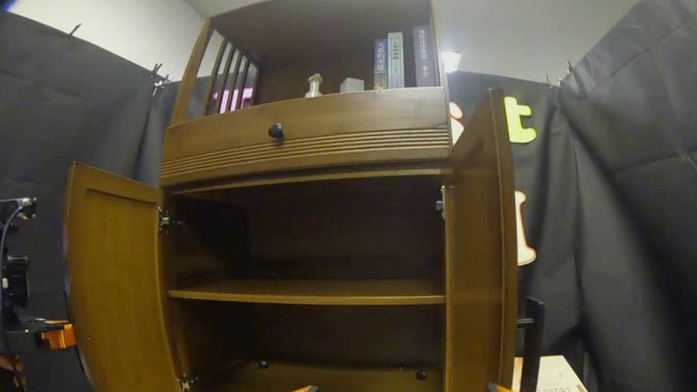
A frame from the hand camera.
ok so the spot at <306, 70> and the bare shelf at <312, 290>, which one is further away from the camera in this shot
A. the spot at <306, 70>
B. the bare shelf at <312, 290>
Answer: A
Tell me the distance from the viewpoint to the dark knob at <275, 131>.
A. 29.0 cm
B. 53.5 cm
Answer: B
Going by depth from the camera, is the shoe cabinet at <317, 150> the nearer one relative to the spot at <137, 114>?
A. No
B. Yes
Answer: B
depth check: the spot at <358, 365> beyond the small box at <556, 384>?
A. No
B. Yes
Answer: B
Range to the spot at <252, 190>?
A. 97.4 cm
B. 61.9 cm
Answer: B
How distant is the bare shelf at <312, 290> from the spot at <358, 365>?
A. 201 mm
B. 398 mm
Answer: B
